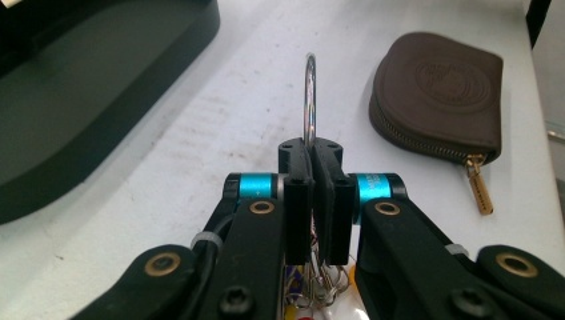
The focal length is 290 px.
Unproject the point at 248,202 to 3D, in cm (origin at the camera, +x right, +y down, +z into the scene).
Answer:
(-0.9, 1.1, 7.7)

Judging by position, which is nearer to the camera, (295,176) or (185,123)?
(295,176)

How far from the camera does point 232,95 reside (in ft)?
0.75

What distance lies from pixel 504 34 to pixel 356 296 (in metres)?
0.30

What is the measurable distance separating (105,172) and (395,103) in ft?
0.64

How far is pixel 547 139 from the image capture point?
210 mm

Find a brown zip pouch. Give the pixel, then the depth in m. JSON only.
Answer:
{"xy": [437, 94], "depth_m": 0.193}

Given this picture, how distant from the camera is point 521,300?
0.165 ft

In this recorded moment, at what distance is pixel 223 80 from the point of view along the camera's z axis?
9.43 inches

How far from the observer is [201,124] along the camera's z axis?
212 mm

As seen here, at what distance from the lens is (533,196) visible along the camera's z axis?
0.18 m

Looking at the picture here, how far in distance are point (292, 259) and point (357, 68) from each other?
20.5 centimetres

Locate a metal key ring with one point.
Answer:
[308,94]

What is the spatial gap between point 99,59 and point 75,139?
0.401ft

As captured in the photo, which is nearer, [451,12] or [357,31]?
[357,31]

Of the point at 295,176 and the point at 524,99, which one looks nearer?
the point at 295,176

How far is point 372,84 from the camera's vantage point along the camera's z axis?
0.24m

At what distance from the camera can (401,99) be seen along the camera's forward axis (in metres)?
0.19

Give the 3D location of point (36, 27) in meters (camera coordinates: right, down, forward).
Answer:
(-0.224, -0.121, 0.262)
